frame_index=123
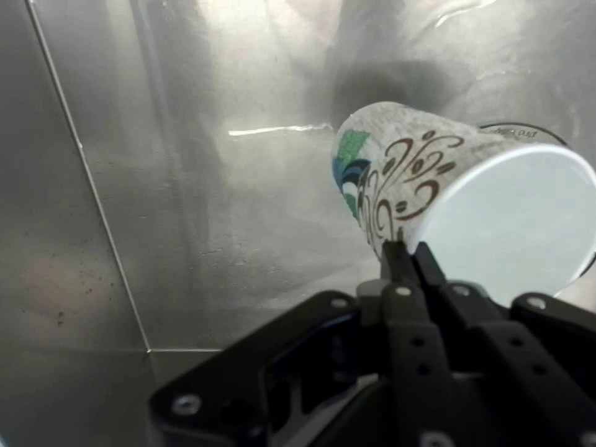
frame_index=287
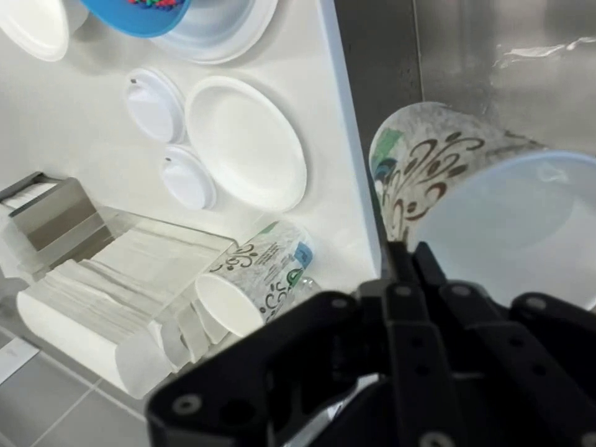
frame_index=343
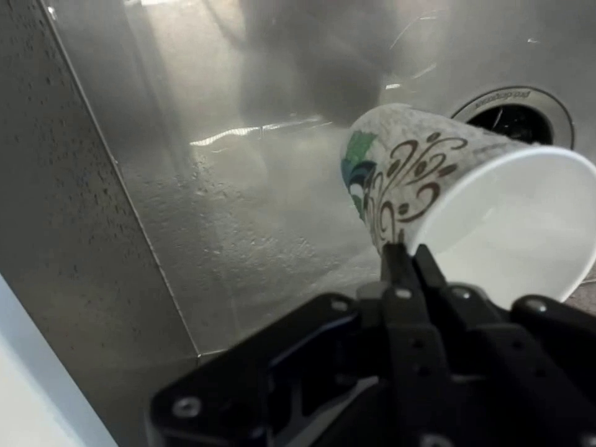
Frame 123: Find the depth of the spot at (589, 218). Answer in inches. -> 6.9 inches
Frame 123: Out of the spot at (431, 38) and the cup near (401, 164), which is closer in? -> the cup near (401, 164)
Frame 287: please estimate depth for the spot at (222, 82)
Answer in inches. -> 16.3 inches
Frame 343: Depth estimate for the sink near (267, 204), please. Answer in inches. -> 13.8 inches
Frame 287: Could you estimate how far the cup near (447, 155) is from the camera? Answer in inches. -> 6.5 inches
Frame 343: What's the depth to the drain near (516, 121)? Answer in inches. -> 13.1 inches
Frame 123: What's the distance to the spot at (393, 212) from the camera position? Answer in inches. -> 6.7 inches
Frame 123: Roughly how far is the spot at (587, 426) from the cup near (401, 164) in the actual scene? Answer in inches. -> 4.9 inches
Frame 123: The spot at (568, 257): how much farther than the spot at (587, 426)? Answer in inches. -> 4.6 inches
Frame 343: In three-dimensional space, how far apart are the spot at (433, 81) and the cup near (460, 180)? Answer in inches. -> 7.2 inches
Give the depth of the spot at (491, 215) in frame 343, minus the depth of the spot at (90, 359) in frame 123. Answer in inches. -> -4.0 inches
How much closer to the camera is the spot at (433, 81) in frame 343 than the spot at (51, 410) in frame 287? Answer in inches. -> 11.6 inches
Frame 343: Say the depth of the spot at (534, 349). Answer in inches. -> 3.7 inches
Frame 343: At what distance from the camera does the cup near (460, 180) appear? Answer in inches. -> 6.0 inches
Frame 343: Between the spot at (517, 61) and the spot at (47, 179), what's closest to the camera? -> the spot at (47, 179)
